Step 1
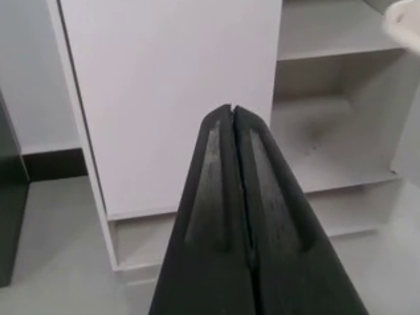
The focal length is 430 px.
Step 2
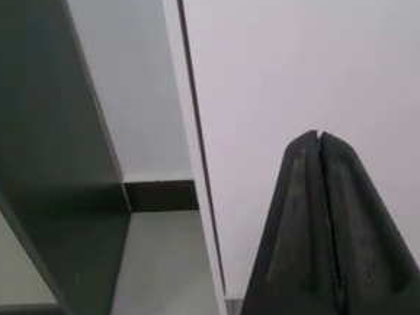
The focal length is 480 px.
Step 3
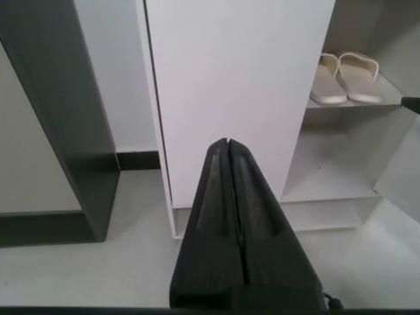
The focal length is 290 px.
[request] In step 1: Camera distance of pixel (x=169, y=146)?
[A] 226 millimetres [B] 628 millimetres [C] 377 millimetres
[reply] [B] 628 millimetres
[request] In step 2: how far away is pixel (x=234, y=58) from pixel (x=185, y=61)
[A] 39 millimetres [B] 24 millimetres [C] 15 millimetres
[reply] [A] 39 millimetres
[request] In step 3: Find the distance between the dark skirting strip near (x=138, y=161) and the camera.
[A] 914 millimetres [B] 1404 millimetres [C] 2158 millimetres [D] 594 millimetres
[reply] [A] 914 millimetres
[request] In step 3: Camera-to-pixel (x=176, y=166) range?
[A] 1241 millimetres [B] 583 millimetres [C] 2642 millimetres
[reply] [B] 583 millimetres
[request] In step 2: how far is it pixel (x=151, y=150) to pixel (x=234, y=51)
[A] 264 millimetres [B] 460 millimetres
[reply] [B] 460 millimetres
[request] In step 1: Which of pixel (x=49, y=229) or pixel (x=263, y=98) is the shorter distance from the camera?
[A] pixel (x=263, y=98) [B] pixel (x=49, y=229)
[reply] [A] pixel (x=263, y=98)
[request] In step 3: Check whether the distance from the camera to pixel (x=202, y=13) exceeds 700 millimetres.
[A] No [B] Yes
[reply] [A] No
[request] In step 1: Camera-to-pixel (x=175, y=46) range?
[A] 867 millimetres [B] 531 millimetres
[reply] [B] 531 millimetres
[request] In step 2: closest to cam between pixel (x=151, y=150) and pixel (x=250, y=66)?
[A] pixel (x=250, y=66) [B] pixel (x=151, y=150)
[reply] [A] pixel (x=250, y=66)
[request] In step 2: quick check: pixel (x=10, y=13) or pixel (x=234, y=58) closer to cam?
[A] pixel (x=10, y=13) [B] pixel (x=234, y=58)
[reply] [B] pixel (x=234, y=58)
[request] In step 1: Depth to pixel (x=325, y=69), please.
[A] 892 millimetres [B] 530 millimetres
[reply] [A] 892 millimetres
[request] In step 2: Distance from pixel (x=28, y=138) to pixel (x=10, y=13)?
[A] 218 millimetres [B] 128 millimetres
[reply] [B] 128 millimetres
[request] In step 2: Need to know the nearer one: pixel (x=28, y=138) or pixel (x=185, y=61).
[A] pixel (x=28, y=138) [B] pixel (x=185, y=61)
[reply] [B] pixel (x=185, y=61)
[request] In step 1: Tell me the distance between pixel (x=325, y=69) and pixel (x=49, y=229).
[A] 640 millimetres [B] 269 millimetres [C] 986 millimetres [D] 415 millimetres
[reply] [A] 640 millimetres
